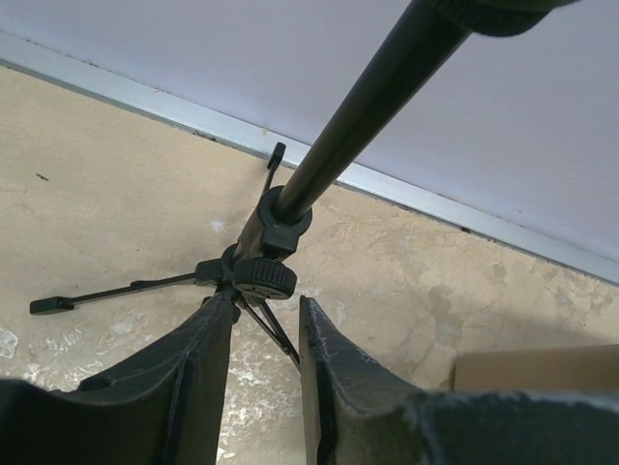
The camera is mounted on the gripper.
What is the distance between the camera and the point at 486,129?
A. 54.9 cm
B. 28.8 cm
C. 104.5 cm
B. 28.8 cm

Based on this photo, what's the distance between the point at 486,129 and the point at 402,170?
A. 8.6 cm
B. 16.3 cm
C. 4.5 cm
A. 8.6 cm

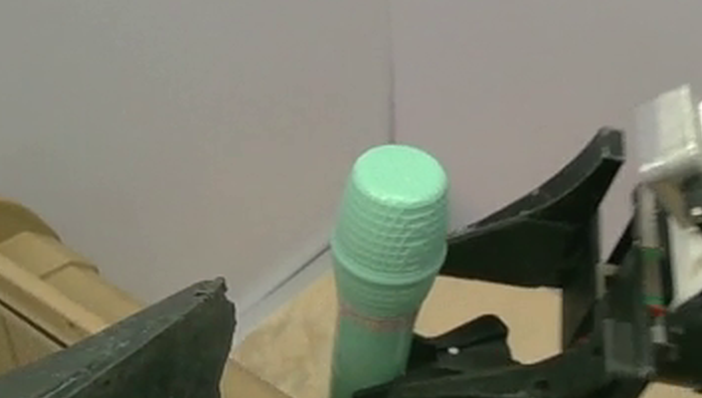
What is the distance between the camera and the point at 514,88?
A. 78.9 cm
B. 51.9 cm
A. 78.9 cm

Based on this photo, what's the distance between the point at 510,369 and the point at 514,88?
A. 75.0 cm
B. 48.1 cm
B. 48.1 cm

